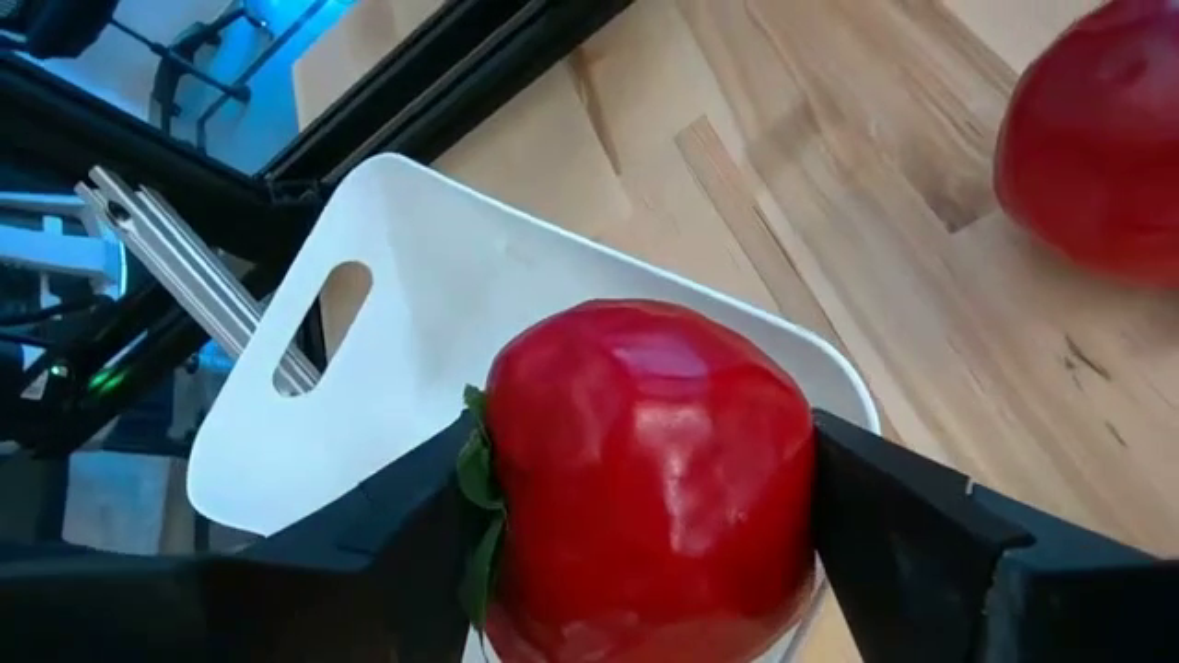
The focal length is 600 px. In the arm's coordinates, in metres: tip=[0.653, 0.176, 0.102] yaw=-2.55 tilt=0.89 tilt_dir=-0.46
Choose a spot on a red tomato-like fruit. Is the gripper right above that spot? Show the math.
Red tomato-like fruit: at (649, 415)
Going straight down, the gripper lands at: (659, 432)
Gap right in the image ≈ 0.012 m
Gap up in the image ≈ -0.004 m
Image right, in the arm's axes = (cos(yaw), sin(yaw)) = (cos(-2.55), sin(-2.55)) = (-0.830, -0.558)
Image up, in the arm's axes = (-sin(yaw), cos(yaw)) = (0.558, -0.830)
Move = gap right × image right + gap up × image up = 0.012 × (-0.830, -0.558) + (-0.004) × (0.558, -0.830) = (-0.012, -0.003) m
Target = tip + move = (0.653, 0.176) + (-0.012, -0.003) = (0.641, 0.173) m
Distance to move = √((-0.012)² + (-0.003)²) = 0.012 m
Lined up (within 0.02 m)? 0.012 < 0.02, so yes
